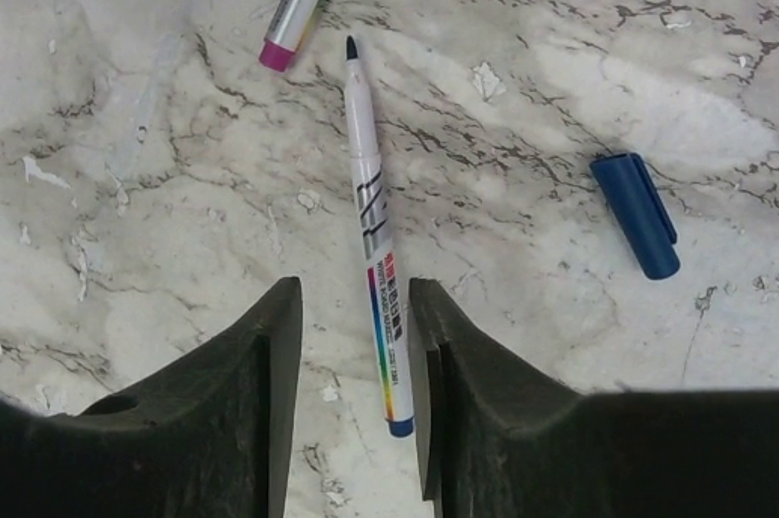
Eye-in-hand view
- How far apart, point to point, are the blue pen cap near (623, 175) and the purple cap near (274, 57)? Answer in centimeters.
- 10.8 cm
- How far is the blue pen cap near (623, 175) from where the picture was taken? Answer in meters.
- Around 0.172 m.
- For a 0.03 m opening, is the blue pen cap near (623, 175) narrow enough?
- Yes
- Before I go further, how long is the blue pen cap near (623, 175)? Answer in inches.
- Best guess, 1.6 in.
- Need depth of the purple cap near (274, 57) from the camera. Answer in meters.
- 0.177 m from the camera.
